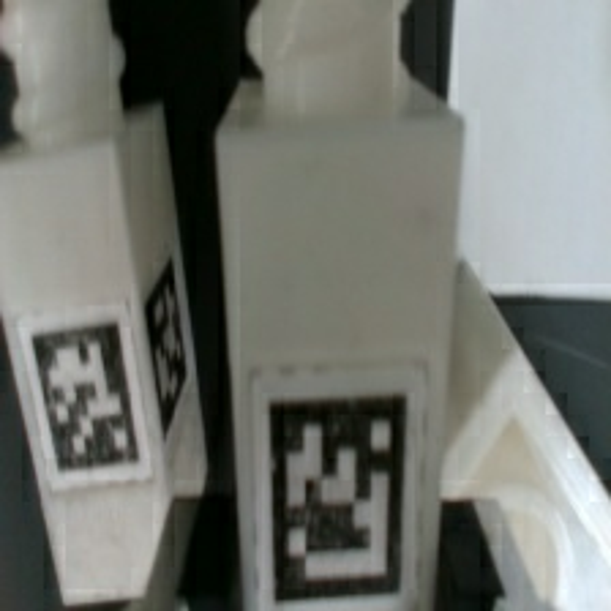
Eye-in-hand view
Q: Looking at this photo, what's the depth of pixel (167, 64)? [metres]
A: Its depth is about 0.11 m.
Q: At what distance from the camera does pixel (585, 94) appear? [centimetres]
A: 11 cm, roughly.
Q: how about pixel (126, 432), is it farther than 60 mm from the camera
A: yes
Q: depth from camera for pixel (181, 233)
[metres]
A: 0.12 m, roughly.
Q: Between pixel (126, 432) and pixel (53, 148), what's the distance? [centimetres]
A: Close to 4 cm.
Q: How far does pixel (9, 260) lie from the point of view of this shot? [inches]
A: About 4 in.
